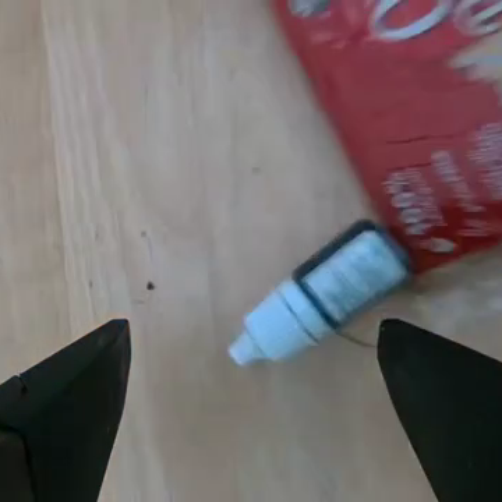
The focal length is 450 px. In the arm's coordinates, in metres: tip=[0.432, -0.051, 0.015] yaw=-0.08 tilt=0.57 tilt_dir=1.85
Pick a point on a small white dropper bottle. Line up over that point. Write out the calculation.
Small white dropper bottle: pixel (321, 292)
Where the gripper would land: (255, 334)
Gap right in the picture ≈ 0.016 m
Gap up in the picture ≈ 0.009 m
Picture right, in the arm's axes = (cos(yaw), sin(yaw)) = (cos(-0.08), sin(-0.08)) = (0.997, -0.080)
Picture up, in the arm's axes = (-sin(yaw), cos(yaw)) = (0.080, 0.997)
Move = gap right × picture right + gap up × picture up = 0.016 × (0.997, -0.080) + 0.009 × (0.080, 0.997) = (0.017, 0.008) m
Goal = tip + move = (0.432, -0.051) + (0.017, 0.008) = (0.449, -0.043) m
Length of the move = √(0.017² + 0.008²) = 0.019 m
Lined up to begin with (within 0.02 m)? 0.019 < 0.02, so yes
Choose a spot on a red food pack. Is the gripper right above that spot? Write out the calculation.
Red food pack: pixel (473, 113)
Where the gripper would land: (255, 334)
Gap right in the picture ≈ 0.052 m
Gap up in the picture ≈ 0.049 m
Picture right, in the arm's axes = (cos(yaw), sin(yaw)) = (cos(-0.08), sin(-0.08)) = (0.997, -0.080)
Picture up, in the arm's axes = (-sin(yaw), cos(yaw)) = (0.080, 0.997)
Move = gap right × picture right + gap up × picture up = 0.052 × (0.997, -0.080) + 0.049 × (0.080, 0.997) = (0.056, 0.045) m
Goal = tip + move = (0.432, -0.051) + (0.056, 0.045) = (0.488, -0.006) m
Length of the move = √(0.056² + 0.045²) = 0.072 m
Lined up (within 0.02 m)? 0.072 ≥ 0.02, so no
